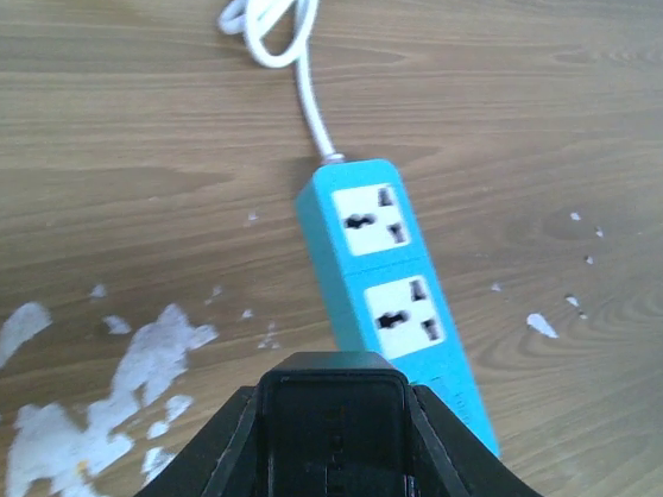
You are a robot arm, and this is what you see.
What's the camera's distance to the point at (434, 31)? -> It's roughly 0.34 meters from the lens.
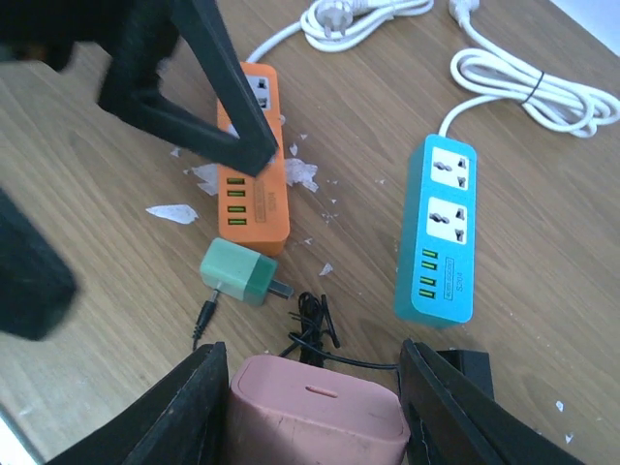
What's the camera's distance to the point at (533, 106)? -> It's roughly 0.39 meters from the lens.
